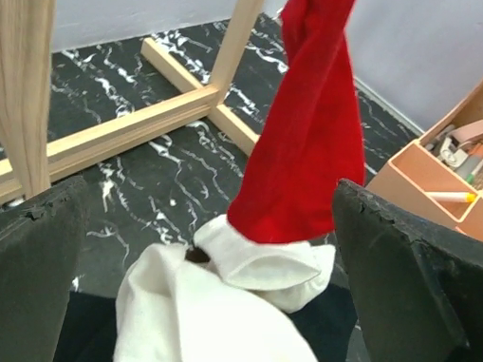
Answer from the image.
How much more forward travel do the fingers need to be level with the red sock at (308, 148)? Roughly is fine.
49mm

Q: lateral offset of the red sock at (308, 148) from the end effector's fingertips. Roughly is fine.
right by 50mm

